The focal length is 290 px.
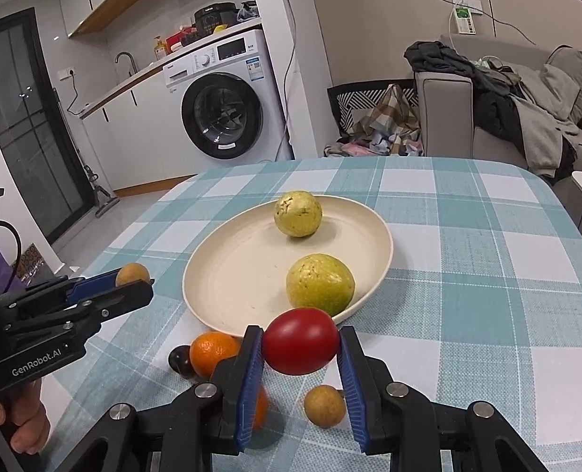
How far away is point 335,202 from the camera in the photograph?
325 mm

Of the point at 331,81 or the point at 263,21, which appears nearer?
the point at 263,21

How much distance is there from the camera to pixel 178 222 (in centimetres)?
44.7

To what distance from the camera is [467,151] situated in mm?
932

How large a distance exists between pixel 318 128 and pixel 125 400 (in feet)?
5.416

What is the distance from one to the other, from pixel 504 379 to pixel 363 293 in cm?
13.1

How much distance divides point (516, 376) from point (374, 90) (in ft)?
5.803

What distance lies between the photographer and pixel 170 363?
19.8 cm

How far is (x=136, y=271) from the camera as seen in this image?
22.7 cm

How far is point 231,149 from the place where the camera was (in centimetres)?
156.2

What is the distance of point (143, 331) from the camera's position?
0.846 ft

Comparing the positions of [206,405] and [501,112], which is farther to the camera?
[501,112]

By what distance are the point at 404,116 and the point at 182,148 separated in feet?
4.606

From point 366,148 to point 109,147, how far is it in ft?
6.580

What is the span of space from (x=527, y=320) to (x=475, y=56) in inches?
71.43

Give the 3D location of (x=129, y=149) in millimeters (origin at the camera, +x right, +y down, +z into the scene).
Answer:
(-1258, -704, 1943)

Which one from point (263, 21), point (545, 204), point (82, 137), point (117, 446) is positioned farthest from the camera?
point (82, 137)

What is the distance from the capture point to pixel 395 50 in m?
1.514

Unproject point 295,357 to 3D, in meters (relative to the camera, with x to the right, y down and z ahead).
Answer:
(0.002, 0.046, 0.104)

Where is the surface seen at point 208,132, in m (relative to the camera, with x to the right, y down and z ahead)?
(-0.473, -0.603, 1.556)

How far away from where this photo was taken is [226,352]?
17.7 cm

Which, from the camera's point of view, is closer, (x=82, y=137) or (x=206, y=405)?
(x=206, y=405)

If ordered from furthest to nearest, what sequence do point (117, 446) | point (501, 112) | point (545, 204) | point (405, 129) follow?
point (405, 129), point (501, 112), point (545, 204), point (117, 446)
